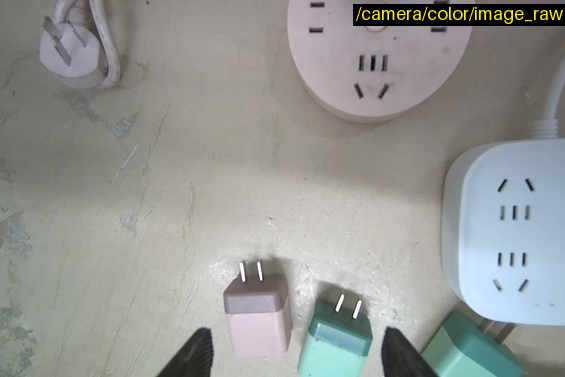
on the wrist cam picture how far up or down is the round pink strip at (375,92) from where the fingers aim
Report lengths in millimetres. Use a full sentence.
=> Viewed through the wrist-mounted camera, the round pink strip at (375,92) is displaced vertically from the gripper's boresight by 66 millimetres up.
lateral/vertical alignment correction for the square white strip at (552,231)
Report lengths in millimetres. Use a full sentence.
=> To aim the arm at the square white strip at (552,231), jog it 140 millimetres to the right and 3 millimetres up.
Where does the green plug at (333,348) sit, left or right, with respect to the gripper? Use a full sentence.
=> With the gripper as reference, the green plug at (333,348) sits to the right.
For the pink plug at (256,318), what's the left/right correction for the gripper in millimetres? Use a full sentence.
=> Laterally, the pink plug at (256,318) lies away from the gripper tips by 26 millimetres to the left.
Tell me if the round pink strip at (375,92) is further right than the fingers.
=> yep
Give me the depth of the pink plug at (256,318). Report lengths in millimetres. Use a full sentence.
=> In this image, the depth of the pink plug at (256,318) is roughly 184 millimetres.
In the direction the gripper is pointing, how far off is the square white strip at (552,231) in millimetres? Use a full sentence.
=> In the pointing direction, the distance still to close between the jaws and the square white strip at (552,231) is 61 millimetres.
